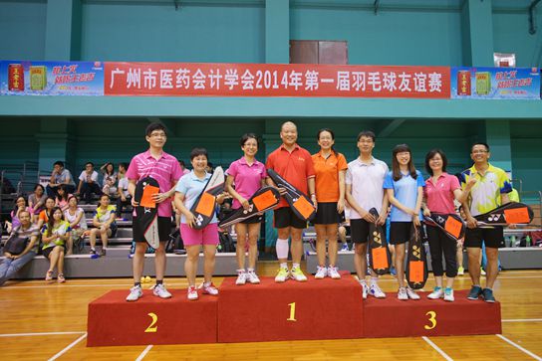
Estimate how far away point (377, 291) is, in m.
3.933
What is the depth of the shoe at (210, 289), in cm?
380.0
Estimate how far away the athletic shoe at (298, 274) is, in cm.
398.6
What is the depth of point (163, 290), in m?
3.656
